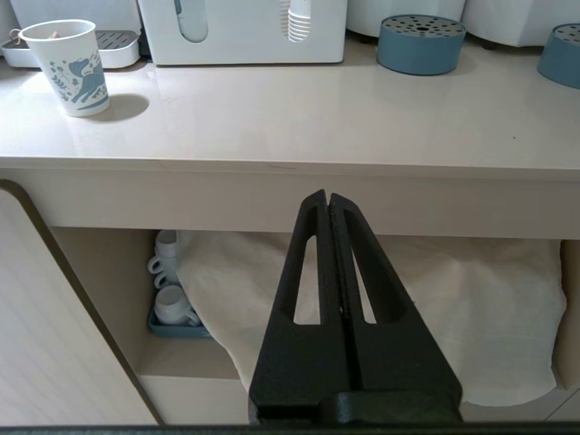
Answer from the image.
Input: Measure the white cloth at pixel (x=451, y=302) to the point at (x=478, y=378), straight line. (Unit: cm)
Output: 16.4
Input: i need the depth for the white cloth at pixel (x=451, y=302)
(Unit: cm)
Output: 66.1
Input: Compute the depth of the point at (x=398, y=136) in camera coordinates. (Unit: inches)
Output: 16.6
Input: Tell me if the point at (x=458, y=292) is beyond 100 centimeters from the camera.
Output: nope
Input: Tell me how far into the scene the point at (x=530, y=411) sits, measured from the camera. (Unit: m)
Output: 0.753
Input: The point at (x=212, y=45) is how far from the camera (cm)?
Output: 55.2
